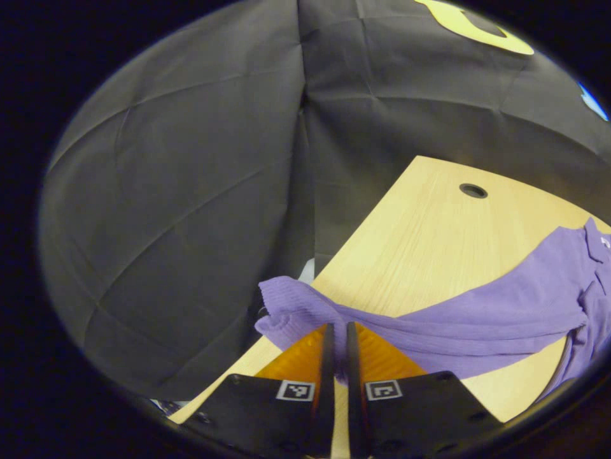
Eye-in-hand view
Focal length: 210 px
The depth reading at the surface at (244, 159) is 24 inches.
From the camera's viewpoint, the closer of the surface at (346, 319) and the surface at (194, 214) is the surface at (346, 319).
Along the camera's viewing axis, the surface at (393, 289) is 7 inches out.
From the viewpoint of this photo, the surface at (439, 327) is 5 inches away.
